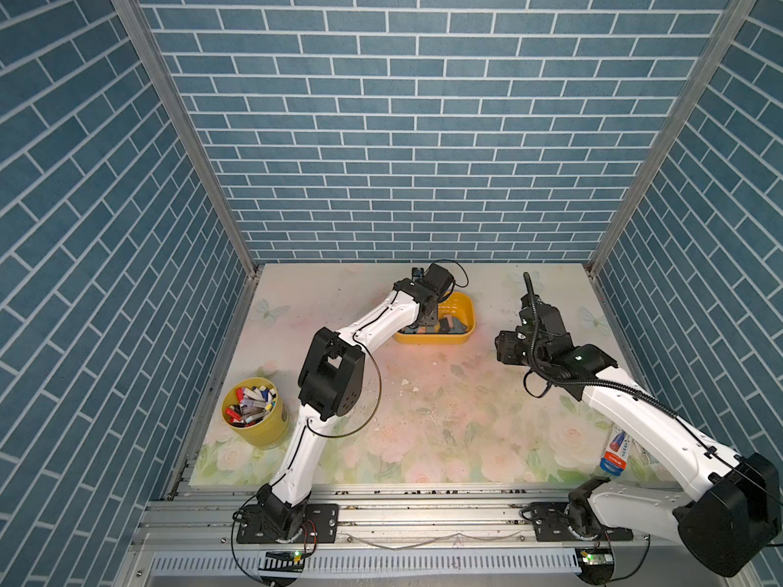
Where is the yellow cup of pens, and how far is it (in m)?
(251, 407), 0.806 m
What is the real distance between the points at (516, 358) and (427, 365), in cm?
31.6
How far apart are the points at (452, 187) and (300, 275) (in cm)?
57.7
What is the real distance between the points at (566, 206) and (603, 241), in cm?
21.1
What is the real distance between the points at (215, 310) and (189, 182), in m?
0.357
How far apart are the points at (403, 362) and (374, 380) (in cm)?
9.3
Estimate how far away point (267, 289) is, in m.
1.179
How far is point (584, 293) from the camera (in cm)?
117.7
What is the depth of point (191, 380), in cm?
93.5
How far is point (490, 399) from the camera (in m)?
0.934
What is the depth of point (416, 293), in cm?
71.8
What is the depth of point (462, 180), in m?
1.013
